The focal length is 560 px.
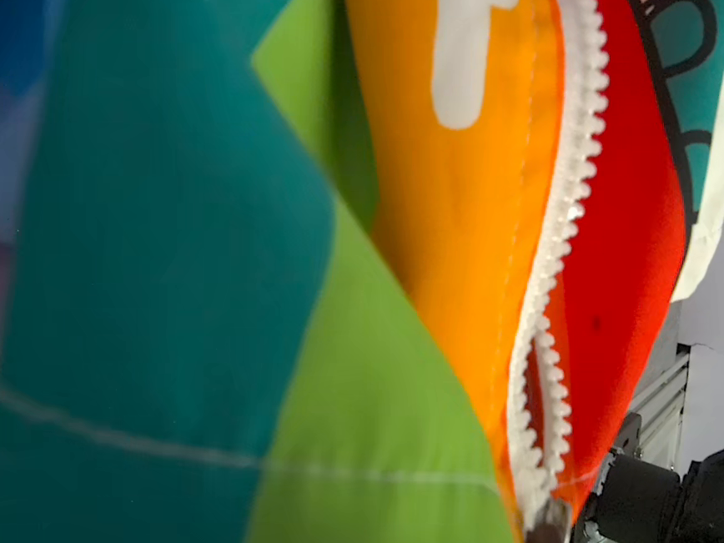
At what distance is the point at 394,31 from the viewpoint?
3.13 inches

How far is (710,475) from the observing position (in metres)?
0.364

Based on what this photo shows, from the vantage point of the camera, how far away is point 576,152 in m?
0.092

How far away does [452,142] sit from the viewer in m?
0.082

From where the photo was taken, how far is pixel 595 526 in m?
0.422

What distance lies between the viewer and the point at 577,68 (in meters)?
0.090

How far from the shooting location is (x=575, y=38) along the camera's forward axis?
9.0 centimetres

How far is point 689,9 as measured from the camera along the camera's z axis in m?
0.132

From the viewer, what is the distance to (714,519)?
340 millimetres
